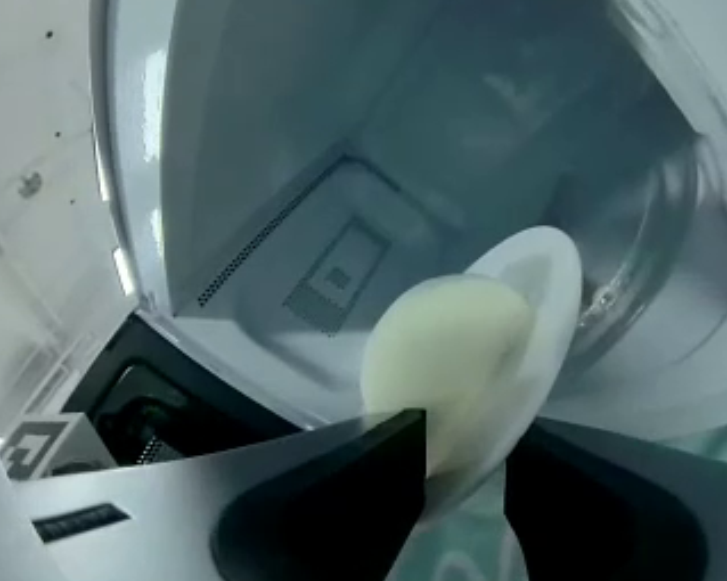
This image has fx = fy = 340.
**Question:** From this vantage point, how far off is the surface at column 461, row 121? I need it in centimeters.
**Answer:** 31.1

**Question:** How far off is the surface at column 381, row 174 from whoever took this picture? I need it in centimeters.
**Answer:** 38.9

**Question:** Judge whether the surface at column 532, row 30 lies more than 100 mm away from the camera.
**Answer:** Yes

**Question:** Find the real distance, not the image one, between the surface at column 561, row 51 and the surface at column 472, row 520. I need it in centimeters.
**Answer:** 36.3

